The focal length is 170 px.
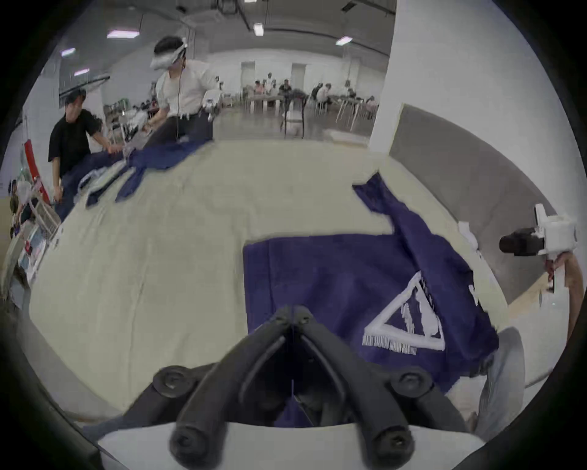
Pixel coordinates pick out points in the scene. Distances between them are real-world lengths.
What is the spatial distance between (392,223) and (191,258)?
0.548m

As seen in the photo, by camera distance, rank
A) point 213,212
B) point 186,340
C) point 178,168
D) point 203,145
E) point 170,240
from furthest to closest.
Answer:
point 203,145
point 178,168
point 213,212
point 170,240
point 186,340

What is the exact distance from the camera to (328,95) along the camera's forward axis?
5020mm

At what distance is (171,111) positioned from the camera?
0.827 m

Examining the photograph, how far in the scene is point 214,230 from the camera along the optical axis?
391 millimetres

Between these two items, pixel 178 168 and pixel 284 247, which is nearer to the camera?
pixel 284 247

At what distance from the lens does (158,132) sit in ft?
2.669

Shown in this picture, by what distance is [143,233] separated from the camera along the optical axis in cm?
36.1

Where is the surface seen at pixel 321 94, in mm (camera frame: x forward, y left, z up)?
(4996, -1013, 5233)

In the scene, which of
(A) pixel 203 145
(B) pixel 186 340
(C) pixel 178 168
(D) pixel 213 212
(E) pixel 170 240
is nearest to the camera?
(B) pixel 186 340

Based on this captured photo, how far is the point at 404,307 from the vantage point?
0.290m

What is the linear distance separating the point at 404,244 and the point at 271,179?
0.466 m

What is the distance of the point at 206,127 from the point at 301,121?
2.153 metres

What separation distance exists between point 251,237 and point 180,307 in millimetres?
212

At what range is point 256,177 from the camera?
22.60 inches

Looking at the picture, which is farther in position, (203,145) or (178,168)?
(203,145)

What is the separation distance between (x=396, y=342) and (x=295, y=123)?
318.5cm

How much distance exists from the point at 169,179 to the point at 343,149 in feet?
2.951

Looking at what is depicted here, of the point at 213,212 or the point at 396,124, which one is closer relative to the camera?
the point at 213,212

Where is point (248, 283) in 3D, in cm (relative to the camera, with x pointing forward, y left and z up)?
(30.9, 8.4, -8.9)

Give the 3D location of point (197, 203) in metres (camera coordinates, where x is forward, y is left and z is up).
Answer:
(0.456, 0.284, 0.094)

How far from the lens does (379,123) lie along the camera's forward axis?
1198mm

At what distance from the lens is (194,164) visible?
636mm
